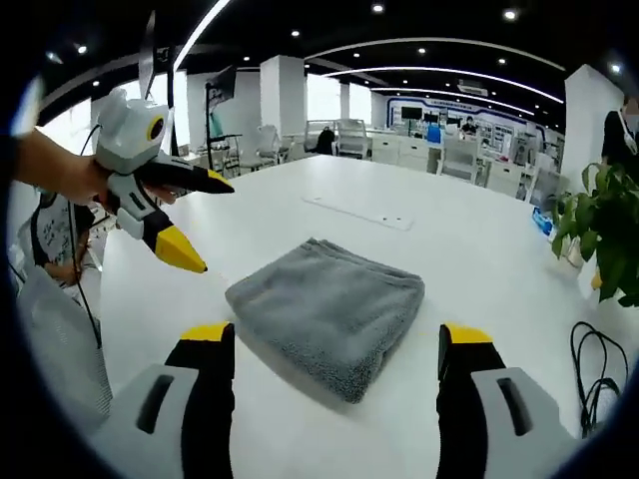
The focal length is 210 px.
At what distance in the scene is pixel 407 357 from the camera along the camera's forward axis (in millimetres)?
183

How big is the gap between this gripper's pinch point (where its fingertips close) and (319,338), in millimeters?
67

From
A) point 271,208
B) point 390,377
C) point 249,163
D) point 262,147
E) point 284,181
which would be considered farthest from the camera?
point 262,147

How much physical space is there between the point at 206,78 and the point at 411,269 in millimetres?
5456

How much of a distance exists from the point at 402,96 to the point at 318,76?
2946mm

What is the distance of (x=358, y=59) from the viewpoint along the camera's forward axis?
4054 mm

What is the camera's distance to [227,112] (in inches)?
150.48

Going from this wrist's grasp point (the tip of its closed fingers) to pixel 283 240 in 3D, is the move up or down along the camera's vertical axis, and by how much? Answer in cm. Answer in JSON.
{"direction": "up", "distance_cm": 4.1}

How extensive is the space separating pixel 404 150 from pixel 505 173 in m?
1.310

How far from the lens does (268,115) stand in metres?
3.998

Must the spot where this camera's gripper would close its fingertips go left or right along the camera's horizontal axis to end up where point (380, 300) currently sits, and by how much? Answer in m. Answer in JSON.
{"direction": "right", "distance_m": 0.043}

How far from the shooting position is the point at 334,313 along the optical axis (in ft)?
0.667

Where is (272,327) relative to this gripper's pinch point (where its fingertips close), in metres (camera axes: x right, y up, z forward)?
(-0.070, -0.039, 0.061)

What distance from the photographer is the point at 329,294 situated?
0.229m

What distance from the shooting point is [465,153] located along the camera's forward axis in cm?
197.2

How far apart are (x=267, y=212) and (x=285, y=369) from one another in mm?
394

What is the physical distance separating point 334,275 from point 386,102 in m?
7.494

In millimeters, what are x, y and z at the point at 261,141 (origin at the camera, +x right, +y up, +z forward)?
(-1208, 1593, 3278)

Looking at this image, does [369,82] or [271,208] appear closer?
[271,208]

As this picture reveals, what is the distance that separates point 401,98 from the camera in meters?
5.806

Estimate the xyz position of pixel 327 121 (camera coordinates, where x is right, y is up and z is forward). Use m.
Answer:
(-0.042, 1.644, 2.800)

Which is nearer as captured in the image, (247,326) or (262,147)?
(247,326)

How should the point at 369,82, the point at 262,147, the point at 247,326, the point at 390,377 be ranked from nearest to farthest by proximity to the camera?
1. the point at 390,377
2. the point at 247,326
3. the point at 262,147
4. the point at 369,82

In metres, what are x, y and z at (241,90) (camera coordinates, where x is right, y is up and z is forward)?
(-2.140, 3.407, 3.855)

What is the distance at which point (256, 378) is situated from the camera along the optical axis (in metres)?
0.163

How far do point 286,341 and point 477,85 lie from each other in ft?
23.364
